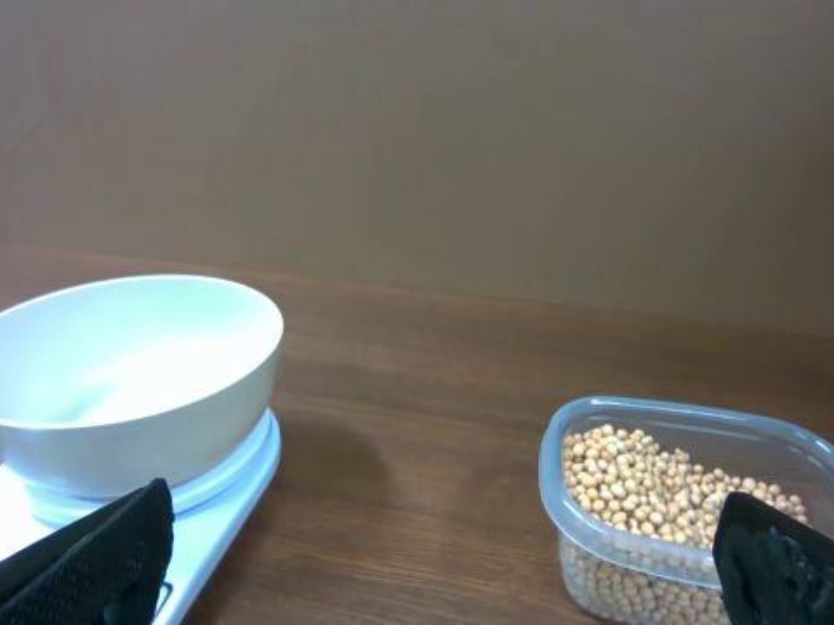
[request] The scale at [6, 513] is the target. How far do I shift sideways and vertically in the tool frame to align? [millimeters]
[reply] To center the scale at [6, 513] on the tool axis, the gripper moves 232 millimeters left and 147 millimeters down.
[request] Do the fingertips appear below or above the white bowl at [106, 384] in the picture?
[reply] In the picture, the fingertips are below the white bowl at [106, 384].
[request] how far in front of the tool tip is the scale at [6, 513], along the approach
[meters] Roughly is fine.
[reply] Counting only the direction the gripper points, the scale at [6, 513] is ahead of the jaw tips by 0.15 meters.
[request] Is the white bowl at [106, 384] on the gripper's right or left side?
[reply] To reach the white bowl at [106, 384], the hand has to go left.
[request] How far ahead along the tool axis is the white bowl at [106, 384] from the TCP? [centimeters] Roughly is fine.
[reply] The fingertips would draw even with the white bowl at [106, 384] after a forward move of 24 centimeters.
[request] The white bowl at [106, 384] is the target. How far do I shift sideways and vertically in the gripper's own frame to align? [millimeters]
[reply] To line the gripper up with the white bowl at [106, 384] in its own frame, it should move 223 millimeters left and 123 millimeters down.
